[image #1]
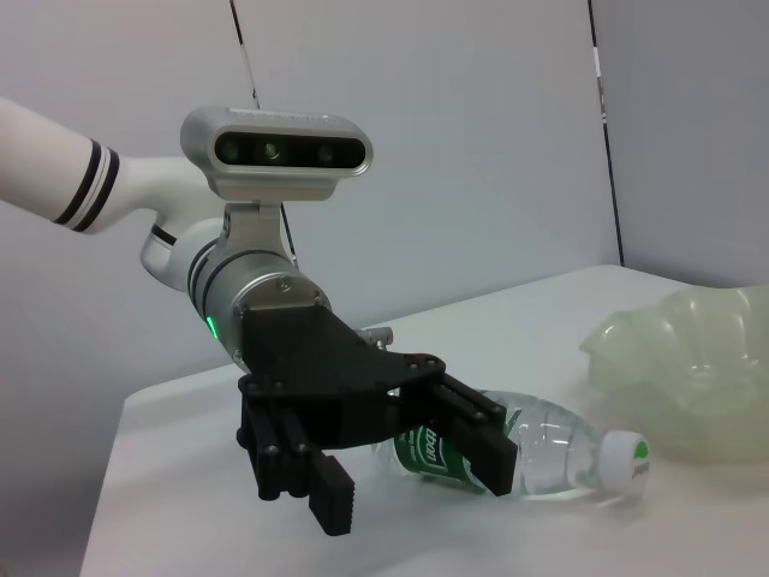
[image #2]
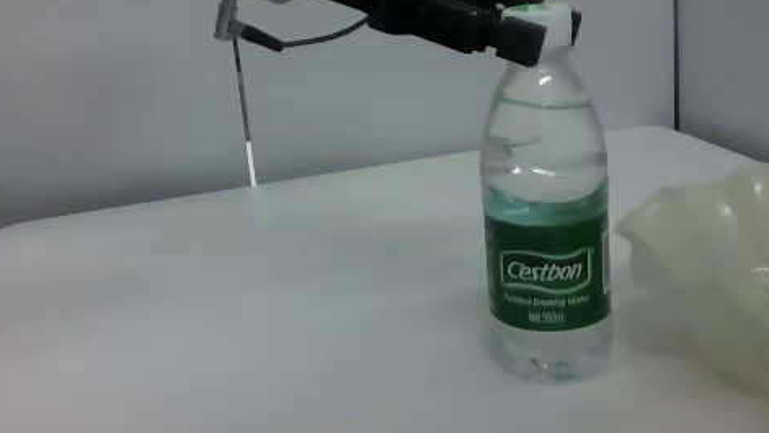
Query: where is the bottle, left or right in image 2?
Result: right
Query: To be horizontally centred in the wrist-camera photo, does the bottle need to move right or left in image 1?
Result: left
